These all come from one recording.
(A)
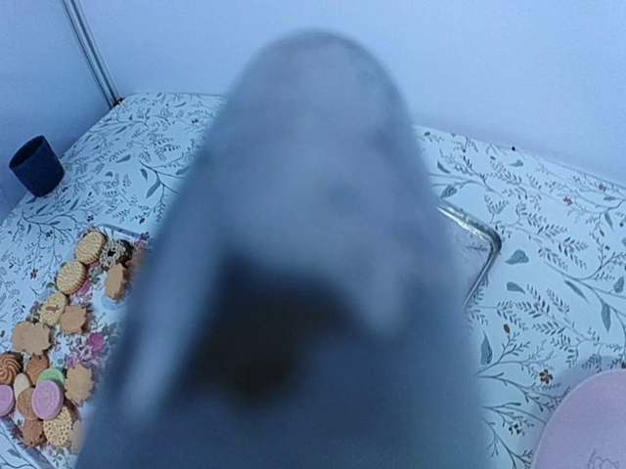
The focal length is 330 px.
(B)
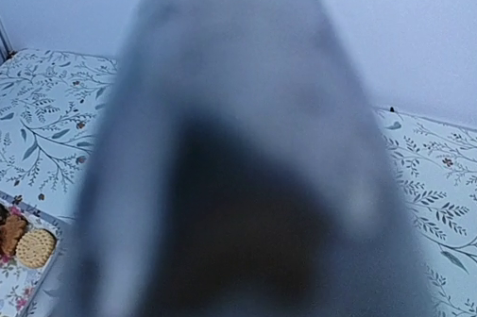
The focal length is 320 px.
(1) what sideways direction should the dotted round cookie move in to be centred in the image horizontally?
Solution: right
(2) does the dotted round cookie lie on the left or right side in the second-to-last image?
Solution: left
